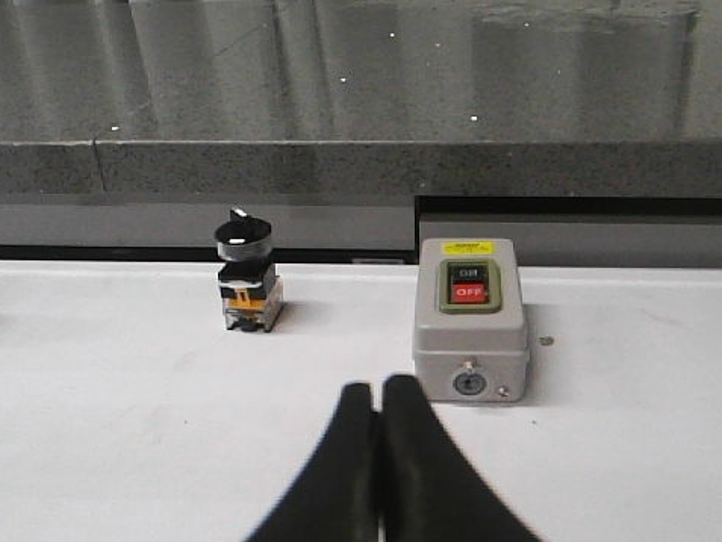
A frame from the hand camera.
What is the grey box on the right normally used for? It is normally used to switch electrical equipment on and off.
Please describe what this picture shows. A black-knobbed rotary switch and a grey box with two labelled buttons rest on a white surface in front of a dark grey, stone-like ledge, with dark gripper fingers visible at the bottom.
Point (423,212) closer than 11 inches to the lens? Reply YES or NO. NO
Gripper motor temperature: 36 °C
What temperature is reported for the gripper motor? 36 °C
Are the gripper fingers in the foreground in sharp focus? No, the gripper fingers appear blurred.
